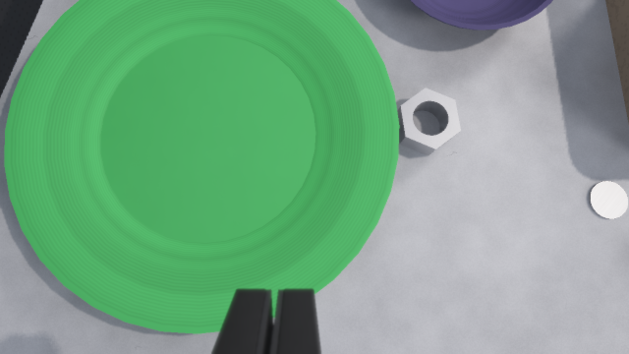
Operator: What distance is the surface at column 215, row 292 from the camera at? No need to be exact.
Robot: roughly 9 in
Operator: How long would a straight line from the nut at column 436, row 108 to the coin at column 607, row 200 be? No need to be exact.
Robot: roughly 5 in
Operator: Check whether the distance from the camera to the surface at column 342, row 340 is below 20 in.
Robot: yes
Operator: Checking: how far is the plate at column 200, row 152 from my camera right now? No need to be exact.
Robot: roughly 10 in
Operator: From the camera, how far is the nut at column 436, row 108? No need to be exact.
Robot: roughly 10 in
